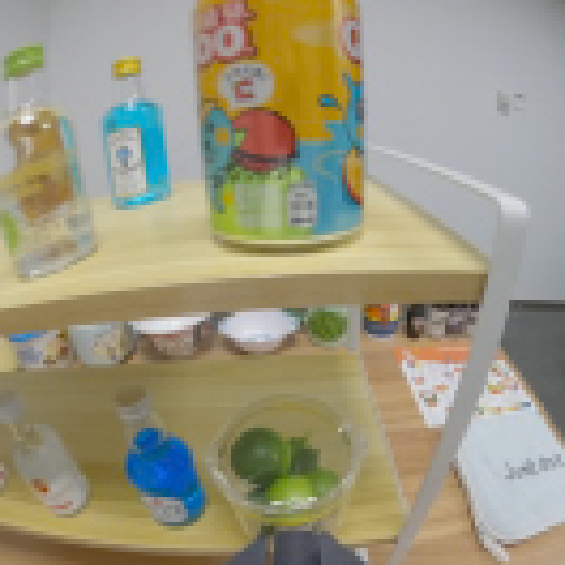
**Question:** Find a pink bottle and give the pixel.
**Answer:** I don't see a pink bottle.

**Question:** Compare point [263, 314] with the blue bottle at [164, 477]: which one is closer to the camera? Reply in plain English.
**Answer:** Comparing point [263, 314] and the blue bottle at [164, 477], the smaller distance from the camera belongs to the blue bottle at [164, 477].

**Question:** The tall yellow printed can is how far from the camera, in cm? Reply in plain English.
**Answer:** From the viewpoint of this photo, the tall yellow printed can is 10 cm away.

